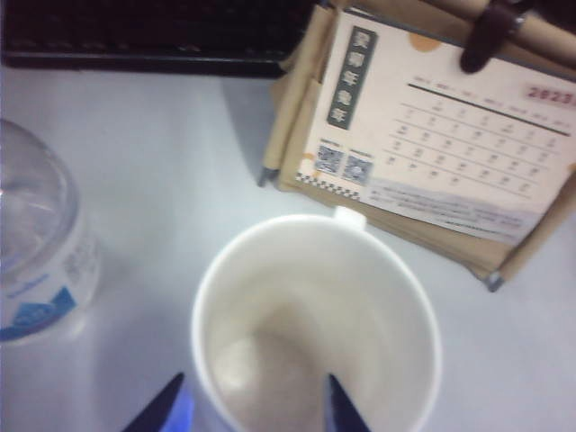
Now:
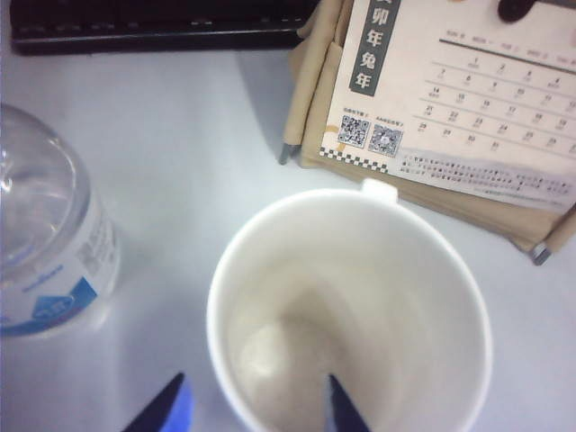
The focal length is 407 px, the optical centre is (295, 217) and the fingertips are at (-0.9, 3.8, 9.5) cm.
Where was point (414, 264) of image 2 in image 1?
[378, 285]
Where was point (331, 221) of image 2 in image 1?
[307, 243]
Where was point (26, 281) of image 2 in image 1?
[12, 287]
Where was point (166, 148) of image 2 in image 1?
[149, 167]
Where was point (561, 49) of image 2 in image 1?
[513, 99]
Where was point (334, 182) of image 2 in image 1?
[309, 206]
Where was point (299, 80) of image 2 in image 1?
[280, 110]
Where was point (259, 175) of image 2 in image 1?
[238, 195]
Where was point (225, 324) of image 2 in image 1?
[207, 336]
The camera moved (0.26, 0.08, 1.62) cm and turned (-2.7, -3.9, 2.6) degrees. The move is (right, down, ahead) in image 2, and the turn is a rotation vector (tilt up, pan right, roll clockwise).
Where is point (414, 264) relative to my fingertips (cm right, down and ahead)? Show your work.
In image 1: (378, 285)
Lens distortion: small
Corrected for the turn = (378, 285) rotated by (2.7, 3.9, -2.6) degrees = (409, 262)
Disparity in x = 409 - 414 = -5 px, too small to triangulate
Depth ≈ 14.5 cm
Right of the camera = (x - centre x) * depth / focal length = (414 - 295) * 14.5 / 407 = 4.2 cm
Down from the camera = (y - centre y) * depth / focal length = (264 - 217) * 14.5 / 407 = 1.7 cm
Offset = (right, down, depth) - fingertips = (4.2, 1.7, 14.5) - (-0.9, 3.8, 9.5) = (5.1, -2.1, 5.0) cm
Between the fingers? no
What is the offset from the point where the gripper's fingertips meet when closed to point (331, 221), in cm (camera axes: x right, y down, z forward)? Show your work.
In image 1: (307, 243)
Lens distortion: small
Corrected for the turn = (307, 243) rotated by (2.7, 3.9, -2.6) degrees = (336, 223)
Disparity in x = 336 - 331 = 5 px, too small to triangulate
Depth ≈ 14.9 cm
Right of the camera = (x - centre x) * depth / focal length = (331 - 295) * 14.9 / 407 = 1.3 cm
Down from the camera = (y - centre y) * depth / focal length = (221 - 217) * 14.9 / 407 = 0.1 cm
Offset = (right, down, depth) - fingertips = (1.3, 0.1, 14.9) - (-0.9, 3.8, 9.5) = (2.2, -3.7, 5.4) cm
Between the fingers? no
